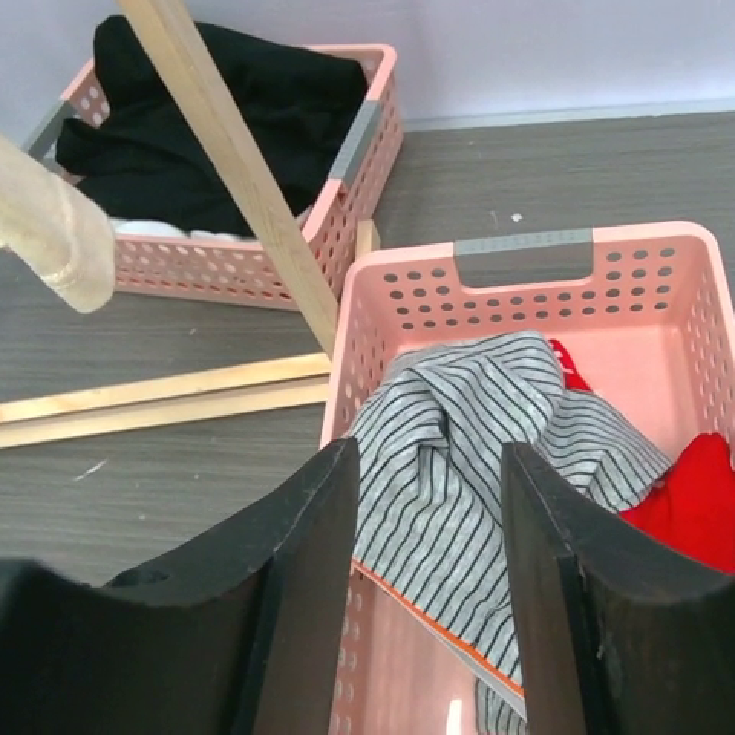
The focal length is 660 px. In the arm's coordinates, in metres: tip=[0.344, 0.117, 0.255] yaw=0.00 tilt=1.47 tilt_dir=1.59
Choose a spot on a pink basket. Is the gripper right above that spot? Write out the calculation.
Pink basket: pixel (169, 267)
Spot straight below the gripper: (524, 663)
Offset right in the picture ≈ -0.235 m
Offset up in the picture ≈ 0.269 m
Picture right, in the arm's axes = (cos(yaw), sin(yaw)) = (cos(0.00), sin(0.00)) = (1.000, 0.000)
Picture up, in the arm's axes = (-sin(yaw), cos(yaw)) = (0.000, 1.000)
Move = offset right × picture right + offset up × picture up = -0.235 × (1.000, 0.000) + 0.269 × (0.000, 1.000) = (-0.235, 0.269) m
Goal = tip + move = (0.344, 0.117) + (-0.235, 0.269) = (0.109, 0.386) m
Distance to move = √((-0.235)² + 0.269²) = 0.357 m
Lined up (within 0.02 m)? 0.357 ≥ 0.02, so no
